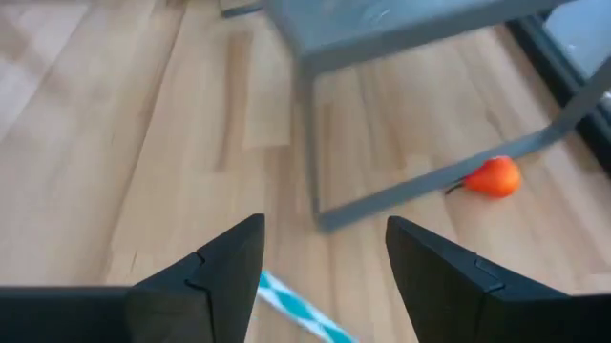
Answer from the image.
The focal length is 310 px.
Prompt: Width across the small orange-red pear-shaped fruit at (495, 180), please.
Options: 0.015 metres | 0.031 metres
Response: 0.031 metres

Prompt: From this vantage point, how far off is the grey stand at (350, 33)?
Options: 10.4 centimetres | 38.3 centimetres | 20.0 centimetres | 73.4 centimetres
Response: 10.4 centimetres

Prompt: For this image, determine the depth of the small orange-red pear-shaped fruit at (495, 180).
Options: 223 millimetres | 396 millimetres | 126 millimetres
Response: 223 millimetres

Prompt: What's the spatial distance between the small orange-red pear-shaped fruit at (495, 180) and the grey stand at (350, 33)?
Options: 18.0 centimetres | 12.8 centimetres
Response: 18.0 centimetres

